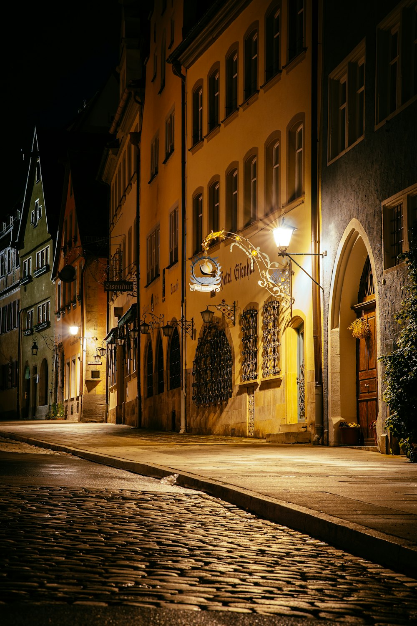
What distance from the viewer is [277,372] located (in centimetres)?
2112

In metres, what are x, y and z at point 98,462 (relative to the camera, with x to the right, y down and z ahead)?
(-1.82, 2.47, 16.25)

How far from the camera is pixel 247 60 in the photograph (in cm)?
2417

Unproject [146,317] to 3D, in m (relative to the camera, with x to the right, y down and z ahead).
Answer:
(-2.17, 0.17, 34.22)

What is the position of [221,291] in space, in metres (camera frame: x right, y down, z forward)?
(0.33, -0.54, 25.34)

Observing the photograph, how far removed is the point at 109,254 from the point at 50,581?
1551 inches

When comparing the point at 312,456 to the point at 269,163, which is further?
the point at 269,163

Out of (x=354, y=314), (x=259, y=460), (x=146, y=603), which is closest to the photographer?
(x=146, y=603)

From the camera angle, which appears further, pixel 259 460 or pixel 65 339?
pixel 65 339

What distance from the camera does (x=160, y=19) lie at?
3306 cm

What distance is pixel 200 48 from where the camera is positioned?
90.2 feet

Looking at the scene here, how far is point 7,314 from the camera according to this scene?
2549 inches

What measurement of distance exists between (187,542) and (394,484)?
12.4 feet

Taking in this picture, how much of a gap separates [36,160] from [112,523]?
5149 cm

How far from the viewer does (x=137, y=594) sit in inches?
215

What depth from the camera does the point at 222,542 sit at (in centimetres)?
752

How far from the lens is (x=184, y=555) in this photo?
22.6 ft

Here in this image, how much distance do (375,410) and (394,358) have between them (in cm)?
379

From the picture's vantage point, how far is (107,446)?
20.0m

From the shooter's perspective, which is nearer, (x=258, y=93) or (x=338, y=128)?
(x=338, y=128)

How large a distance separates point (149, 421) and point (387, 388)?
1947cm

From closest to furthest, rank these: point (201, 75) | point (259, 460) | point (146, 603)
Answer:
point (146, 603) → point (259, 460) → point (201, 75)

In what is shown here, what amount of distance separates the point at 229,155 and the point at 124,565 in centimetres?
1953
